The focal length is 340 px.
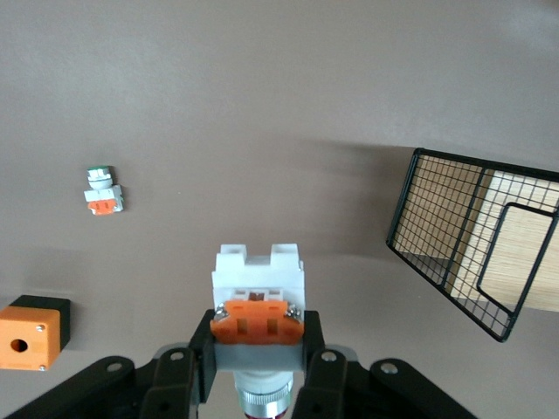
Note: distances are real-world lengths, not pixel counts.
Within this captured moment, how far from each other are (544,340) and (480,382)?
0.142 metres

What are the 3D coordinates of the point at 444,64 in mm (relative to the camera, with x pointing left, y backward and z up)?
(-229, -474, 211)

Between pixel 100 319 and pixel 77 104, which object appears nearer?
pixel 77 104

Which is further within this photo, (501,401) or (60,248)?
(501,401)

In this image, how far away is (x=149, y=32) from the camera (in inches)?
16.75

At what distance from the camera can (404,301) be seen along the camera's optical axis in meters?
0.574

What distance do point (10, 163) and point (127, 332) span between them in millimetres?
295

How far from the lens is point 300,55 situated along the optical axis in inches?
17.78

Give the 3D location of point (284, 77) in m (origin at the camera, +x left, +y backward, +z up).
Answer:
(-0.003, -0.457, 0.184)

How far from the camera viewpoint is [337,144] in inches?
19.28

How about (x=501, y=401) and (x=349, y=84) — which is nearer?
(x=349, y=84)

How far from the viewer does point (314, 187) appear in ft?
1.651

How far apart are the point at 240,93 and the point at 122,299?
0.357m

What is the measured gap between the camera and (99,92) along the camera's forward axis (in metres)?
0.438

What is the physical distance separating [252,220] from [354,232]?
6.27 inches

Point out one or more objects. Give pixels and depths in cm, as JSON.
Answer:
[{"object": "button", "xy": [258, 278], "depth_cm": 14.4}]

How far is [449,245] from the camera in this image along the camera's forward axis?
40.5cm

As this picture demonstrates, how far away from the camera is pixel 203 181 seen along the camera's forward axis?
0.483 metres
